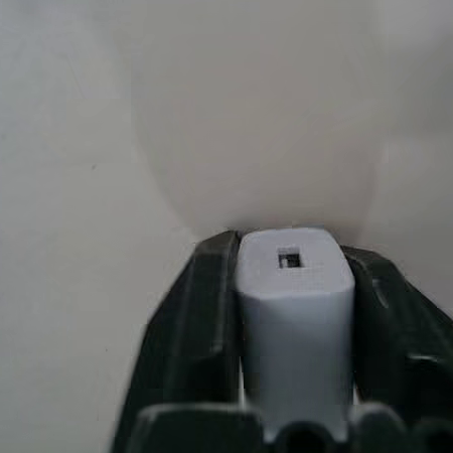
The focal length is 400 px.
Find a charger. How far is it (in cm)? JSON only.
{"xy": [294, 318], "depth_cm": 7.3}
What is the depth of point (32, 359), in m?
0.118
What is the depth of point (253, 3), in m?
0.086
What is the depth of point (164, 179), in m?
0.100
